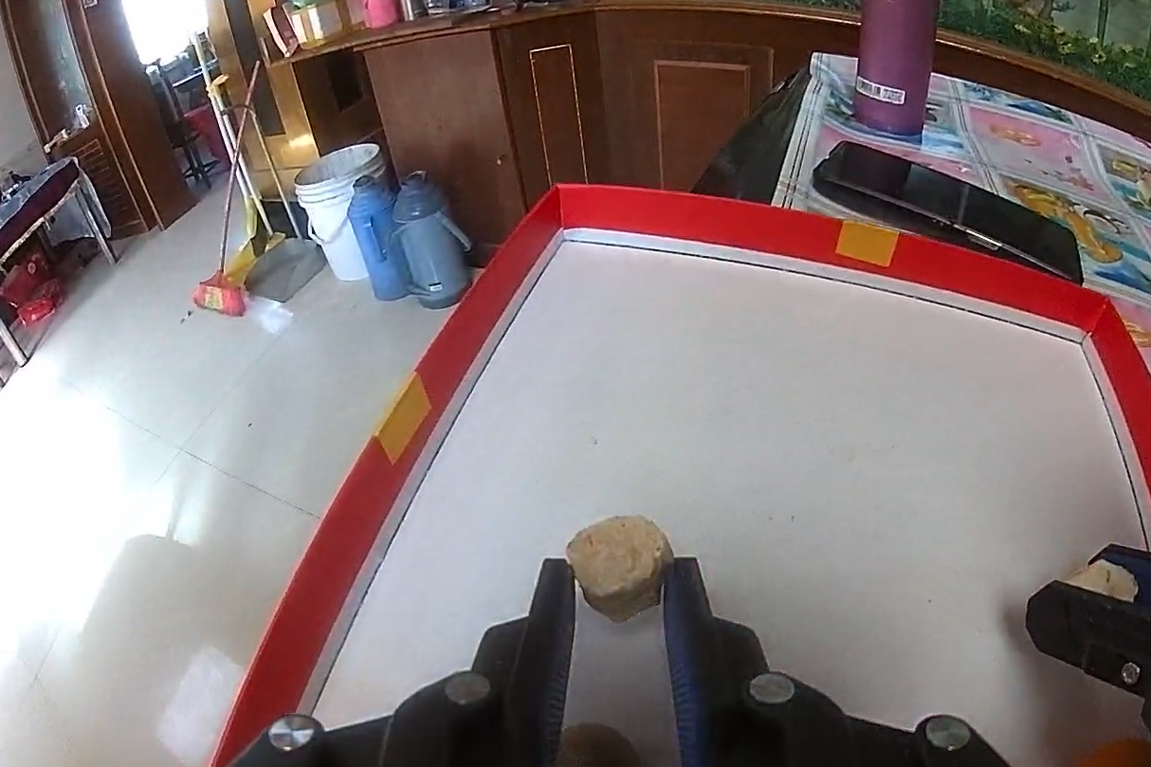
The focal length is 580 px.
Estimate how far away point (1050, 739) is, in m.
0.105
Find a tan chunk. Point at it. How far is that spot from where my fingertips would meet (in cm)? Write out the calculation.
Where the fingertips would meet: at (615, 578), depth ≈ 13.1 cm
Tan chunk: at (622, 557), depth ≈ 11.9 cm
Forward = object depth − fingertip depth = 11.9 − 13.1 = -1.2 cm
Right of the fingertips ≈ 0.2 cm
Down from the fingertips ≈ -0.7 cm
Total distance = √(forward² + right² + down²) = √((-1.2)² + 0.2² + (-0.7)²) = 1.4 cm
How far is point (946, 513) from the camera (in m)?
0.153
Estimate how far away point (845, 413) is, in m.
0.179
